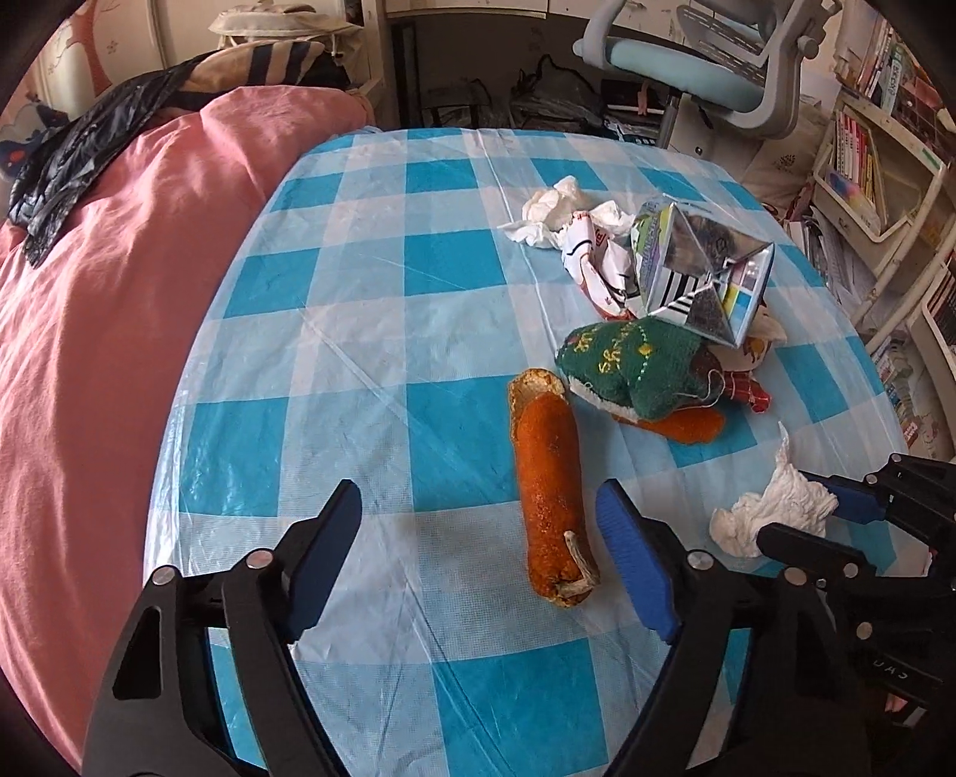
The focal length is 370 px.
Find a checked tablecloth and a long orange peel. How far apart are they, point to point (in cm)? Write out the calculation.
Checked tablecloth: at (371, 287), depth ~ 19.0 cm
Long orange peel: at (552, 496), depth ~ 11.8 cm
Gap across the image ~ 12.3 cm
Depth gap = 19.0 - 11.8 = 7.2 cm
Straight-line distance = sqrt(gap across the image**2 + depth gap**2) = sqrt(12.3**2 + 7.2**2) = 14.3 cm
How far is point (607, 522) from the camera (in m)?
0.103
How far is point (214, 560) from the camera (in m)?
0.110
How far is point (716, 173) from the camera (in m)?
0.305
